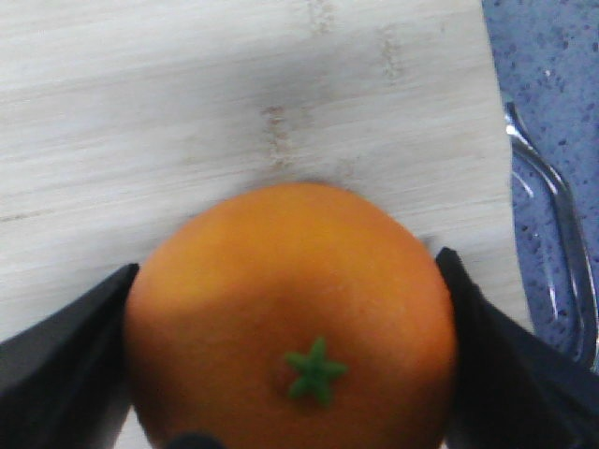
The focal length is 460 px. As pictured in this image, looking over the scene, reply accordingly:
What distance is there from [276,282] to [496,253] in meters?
0.083

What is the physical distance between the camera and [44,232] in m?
0.136

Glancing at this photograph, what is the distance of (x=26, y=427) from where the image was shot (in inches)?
2.58

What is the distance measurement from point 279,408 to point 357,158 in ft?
0.267

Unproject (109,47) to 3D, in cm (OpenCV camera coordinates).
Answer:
(-5.8, -4.7, 14.0)

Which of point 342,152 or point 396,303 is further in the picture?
point 342,152

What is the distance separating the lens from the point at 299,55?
142mm

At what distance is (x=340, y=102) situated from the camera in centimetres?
14.1

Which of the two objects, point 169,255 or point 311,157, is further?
point 311,157

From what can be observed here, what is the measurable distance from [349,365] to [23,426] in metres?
0.050

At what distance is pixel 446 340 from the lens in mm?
91

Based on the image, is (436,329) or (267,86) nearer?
(436,329)

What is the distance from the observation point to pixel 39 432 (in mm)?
68

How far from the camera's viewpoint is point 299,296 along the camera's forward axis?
8.3cm

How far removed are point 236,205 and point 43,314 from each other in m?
0.076

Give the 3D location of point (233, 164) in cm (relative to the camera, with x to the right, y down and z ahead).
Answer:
(-2.0, -1.2, 13.9)

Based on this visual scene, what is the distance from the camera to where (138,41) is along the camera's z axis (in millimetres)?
140

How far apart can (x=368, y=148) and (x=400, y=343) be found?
0.234 ft

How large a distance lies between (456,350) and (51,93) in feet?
0.431

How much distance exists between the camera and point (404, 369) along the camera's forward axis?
0.269ft

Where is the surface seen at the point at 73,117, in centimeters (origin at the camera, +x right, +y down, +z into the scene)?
(-6.8, -2.6, 13.8)
